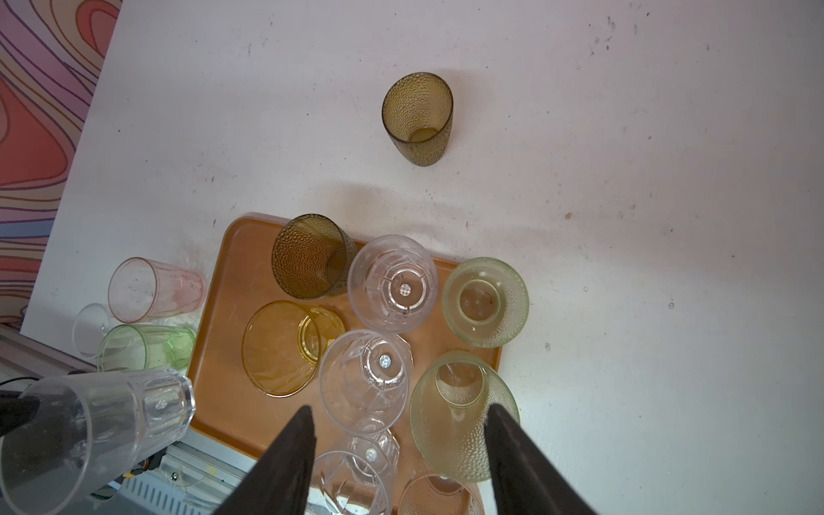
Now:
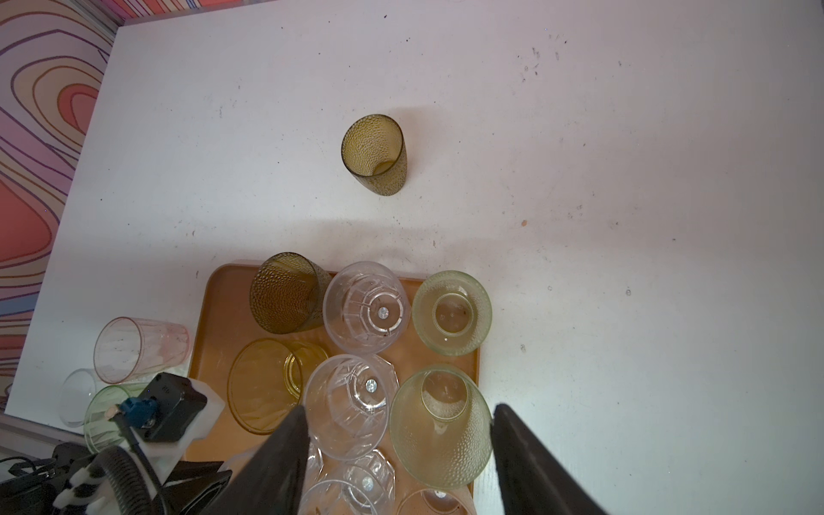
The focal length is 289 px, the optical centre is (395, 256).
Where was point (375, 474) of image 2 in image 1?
[381, 447]
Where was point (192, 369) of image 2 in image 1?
[204, 319]
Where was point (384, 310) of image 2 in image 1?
[406, 287]
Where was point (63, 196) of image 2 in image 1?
[80, 122]
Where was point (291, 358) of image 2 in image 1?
[306, 322]
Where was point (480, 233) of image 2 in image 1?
[517, 220]
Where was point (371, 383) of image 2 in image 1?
[385, 358]
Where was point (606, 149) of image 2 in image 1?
[674, 145]
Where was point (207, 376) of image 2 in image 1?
[218, 328]
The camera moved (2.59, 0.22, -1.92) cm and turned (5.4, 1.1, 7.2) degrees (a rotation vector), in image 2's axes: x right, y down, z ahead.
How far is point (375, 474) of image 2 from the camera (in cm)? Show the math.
Match in image 1: (381, 447)
Lens distortion: small, but non-square pixels can throw off triangulation
Depth by eye ≈ 31.8 cm
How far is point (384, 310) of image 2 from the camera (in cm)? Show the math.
Match in image 1: (406, 287)
Lens distortion: small
Corrected for the turn = (406, 287) rotated by (-5.4, -1.1, -7.2) degrees = (406, 314)
Disparity in x = 406 − 384 = 22 px
Pixels from centre = 406 − 395 = 11 px
Depth = (focal length × move right − pixels from centre × move ahead) ÷ disparity = (289 × 2.59 − 11 × (-1.92)) ÷ 22 = (748.51 − (-21.12)) ÷ 22 = 769.63 ÷ 22 = 35.0 cm
